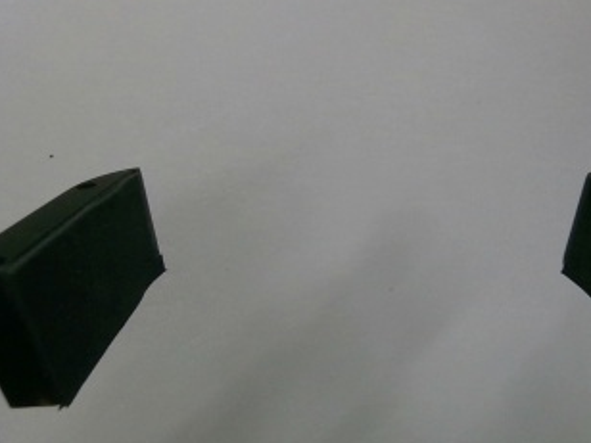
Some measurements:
### What's the depth to the spot at column 375, row 234?
A: 179 mm B: 82 mm
A

### depth of the spot at column 10, row 209
A: 87 mm B: 40 mm C: 191 mm D: 18 mm
C

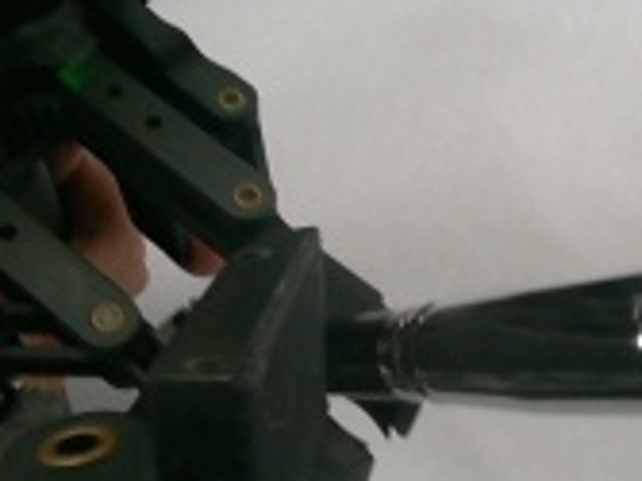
### What's the depth to the spot at column 405, row 298?
A: 190 mm B: 282 mm
B

### depth of the spot at column 182, row 40
A: 113 mm B: 289 mm C: 181 mm D: 463 mm
C

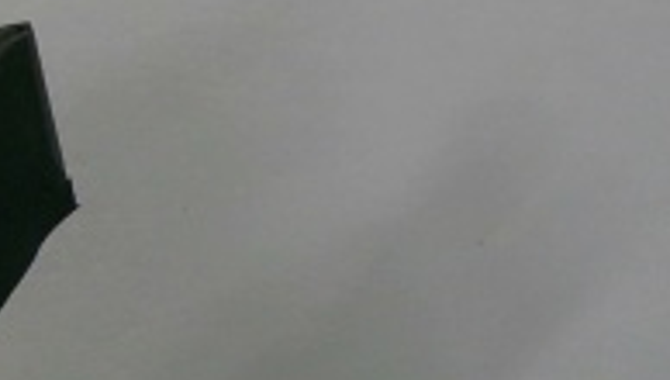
### What's the depth to the spot at column 454, row 133?
A: 181 mm B: 96 mm
A

### depth of the spot at column 647, row 240
A: 46 mm B: 71 mm C: 110 mm D: 170 mm
D

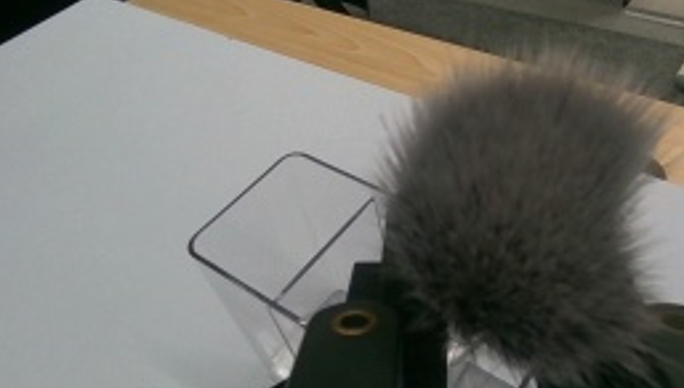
### What's the depth to the spot at column 264, row 73?
A: 99 mm B: 479 mm C: 1053 mm D: 218 mm
B

### depth of the spot at column 251, row 67
A: 223 mm B: 486 mm C: 47 mm D: 102 mm
B

